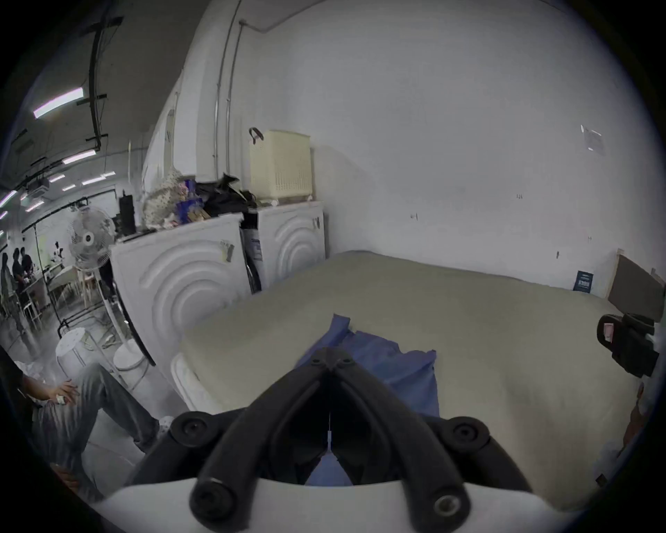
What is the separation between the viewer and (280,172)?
1084mm

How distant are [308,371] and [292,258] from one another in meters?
1.045

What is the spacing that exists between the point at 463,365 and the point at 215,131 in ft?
6.799

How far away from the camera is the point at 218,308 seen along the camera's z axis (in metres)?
0.737

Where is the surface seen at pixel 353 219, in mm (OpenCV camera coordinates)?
(141, -333, 1339)

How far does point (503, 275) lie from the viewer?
33.88 inches

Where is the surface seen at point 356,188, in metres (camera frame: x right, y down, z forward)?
(0.155, -0.528, 1.255)

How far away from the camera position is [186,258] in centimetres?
59.8

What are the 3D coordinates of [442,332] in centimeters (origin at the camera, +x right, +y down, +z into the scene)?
(32.8, 19.5, 51.5)

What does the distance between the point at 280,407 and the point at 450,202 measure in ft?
3.967

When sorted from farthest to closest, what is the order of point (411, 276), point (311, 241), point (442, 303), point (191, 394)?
point (311, 241)
point (411, 276)
point (442, 303)
point (191, 394)

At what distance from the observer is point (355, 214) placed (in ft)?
4.335

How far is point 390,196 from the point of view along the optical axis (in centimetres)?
114.9

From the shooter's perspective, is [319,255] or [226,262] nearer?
[226,262]

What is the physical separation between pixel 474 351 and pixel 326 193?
1317mm

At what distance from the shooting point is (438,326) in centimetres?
54.6

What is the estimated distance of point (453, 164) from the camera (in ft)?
2.880

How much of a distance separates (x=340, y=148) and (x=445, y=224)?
2.829 ft

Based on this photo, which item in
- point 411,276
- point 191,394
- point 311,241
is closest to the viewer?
point 191,394

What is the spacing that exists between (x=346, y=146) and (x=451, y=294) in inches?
44.13

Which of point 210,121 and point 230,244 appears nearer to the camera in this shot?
point 230,244

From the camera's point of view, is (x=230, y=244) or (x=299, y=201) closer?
(x=230, y=244)

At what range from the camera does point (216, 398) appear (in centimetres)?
34.9
